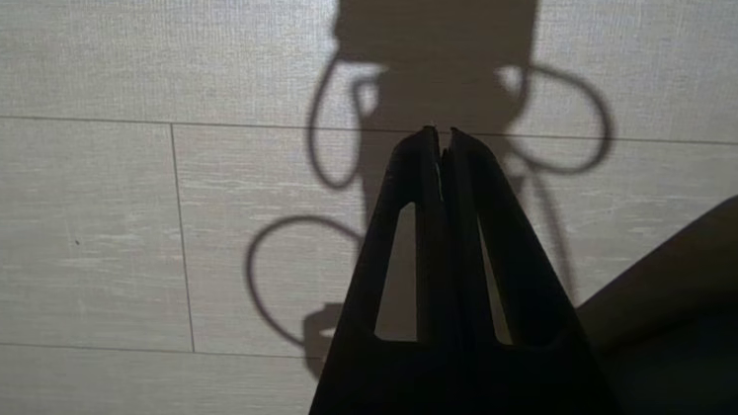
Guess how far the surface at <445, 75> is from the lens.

That's 42.7 cm.

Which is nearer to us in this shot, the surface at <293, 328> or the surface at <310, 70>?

Closer: the surface at <310, 70>

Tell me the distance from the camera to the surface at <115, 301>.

It's 51.4 cm away.

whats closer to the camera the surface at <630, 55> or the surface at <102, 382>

It looks like the surface at <630, 55> is nearer.

